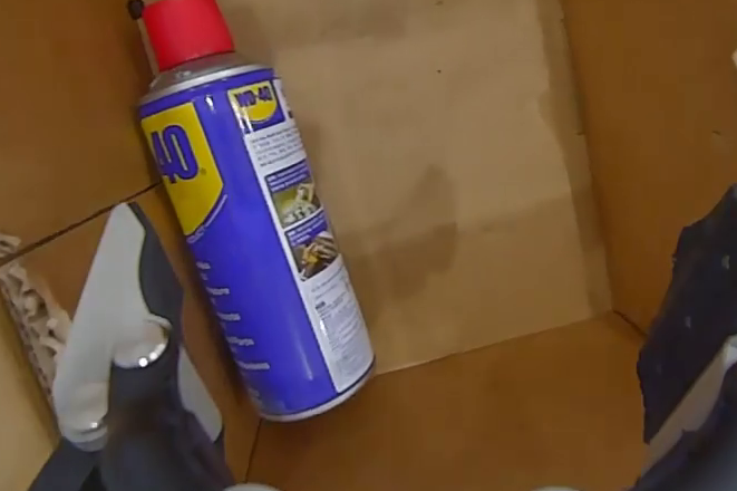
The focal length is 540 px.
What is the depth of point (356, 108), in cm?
28.4
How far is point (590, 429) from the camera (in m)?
0.245
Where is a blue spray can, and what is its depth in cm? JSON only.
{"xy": [253, 223], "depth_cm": 22.5}
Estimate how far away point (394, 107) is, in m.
0.286
